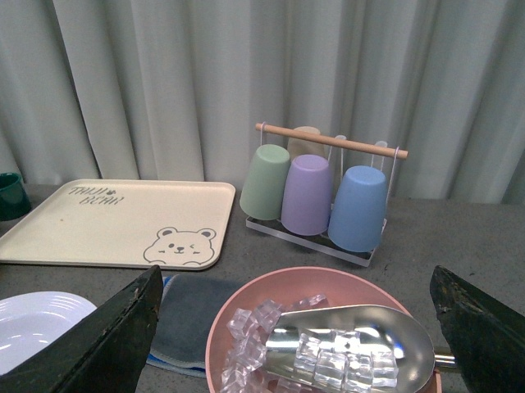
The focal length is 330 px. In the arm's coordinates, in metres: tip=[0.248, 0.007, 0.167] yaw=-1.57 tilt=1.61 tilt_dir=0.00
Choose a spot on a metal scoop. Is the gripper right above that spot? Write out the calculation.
Metal scoop: pixel (385, 327)
Going straight down, the gripper lands: below the picture
Error right in the picture ≈ 0.101 m
Error up in the picture ≈ 0.132 m
Picture right, in the arm's axes = (cos(yaw), sin(yaw)) = (cos(-1.57), sin(-1.57)) = (0.001, -1.000)
Picture up, in the arm's axes = (-sin(yaw), cos(yaw)) = (1.000, 0.001)
Move = error right · picture right + error up · picture up = 0.101 · (0.001, -1.000) + 0.132 · (1.000, 0.001) = (0.132, -0.101) m
Goal = tip + move = (0.248, 0.007) + (0.132, -0.101) = (0.380, -0.094) m
Length of the move = √(0.132² + (-0.101)²) = 0.166 m
Lined up (within 0.02 m)? 0.166 ≥ 0.02, so no
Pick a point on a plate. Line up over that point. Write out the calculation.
Plate: pixel (35, 318)
Going straight down, the gripper lands: below the picture
Error right in the picture ≈ -0.300 m
Error up in the picture ≈ 0.211 m
Picture right, in the arm's axes = (cos(yaw), sin(yaw)) = (cos(-1.57), sin(-1.57)) = (0.001, -1.000)
Picture up, in the arm's axes = (-sin(yaw), cos(yaw)) = (1.000, 0.001)
Move = error right · picture right + error up · picture up = -0.300 · (0.001, -1.000) + 0.211 · (1.000, 0.001) = (0.211, 0.300) m
Goal = tip + move = (0.248, 0.007) + (0.211, 0.300) = (0.459, 0.307) m
Length of the move = √(0.211² + 0.300²) = 0.367 m
Lined up to begin with (within 0.02 m)? 0.367 ≥ 0.02, so no
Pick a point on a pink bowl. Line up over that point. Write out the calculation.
Pink bowl: pixel (287, 286)
Going straight down, the gripper lands: below the picture
Error right in the picture ≈ 0.015 m
Error up in the picture ≈ 0.207 m
Picture right, in the arm's axes = (cos(yaw), sin(yaw)) = (cos(-1.57), sin(-1.57)) = (0.001, -1.000)
Picture up, in the arm's axes = (-sin(yaw), cos(yaw)) = (1.000, 0.001)
Move = error right · picture right + error up · picture up = 0.015 · (0.001, -1.000) + 0.207 · (1.000, 0.001) = (0.207, -0.015) m
Goal = tip + move = (0.248, 0.007) + (0.207, -0.015) = (0.455, -0.008) m
Length of the move = √(0.207² + (-0.015)²) = 0.208 m
Lined up to begin with (within 0.02 m)? 0.208 ≥ 0.02, so no
